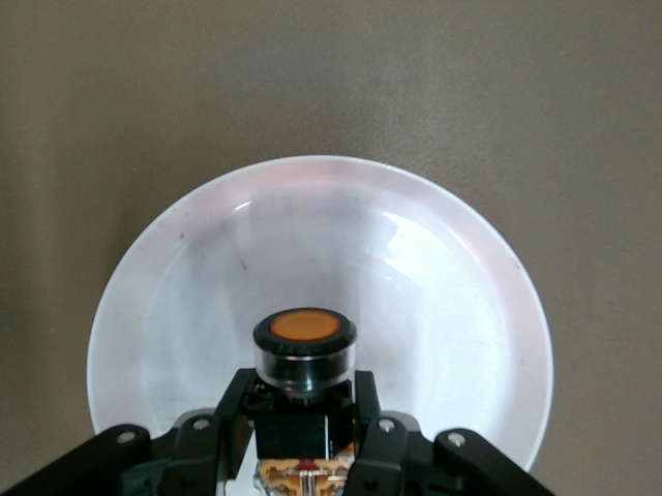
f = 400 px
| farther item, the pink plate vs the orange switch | the pink plate |
